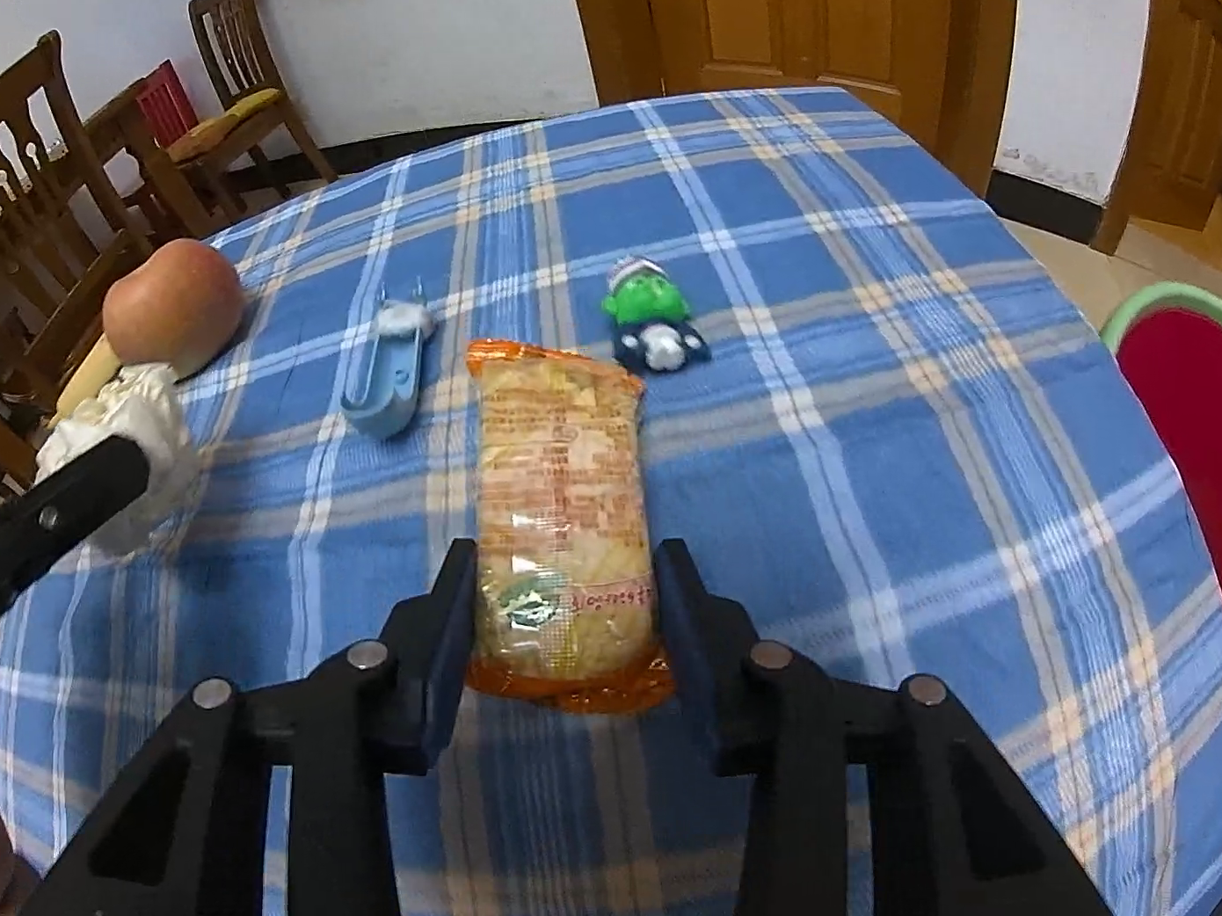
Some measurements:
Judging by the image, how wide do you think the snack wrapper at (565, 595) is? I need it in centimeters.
The snack wrapper at (565, 595): about 3.8 centimeters.
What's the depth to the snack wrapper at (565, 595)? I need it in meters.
0.104 meters, roughly.
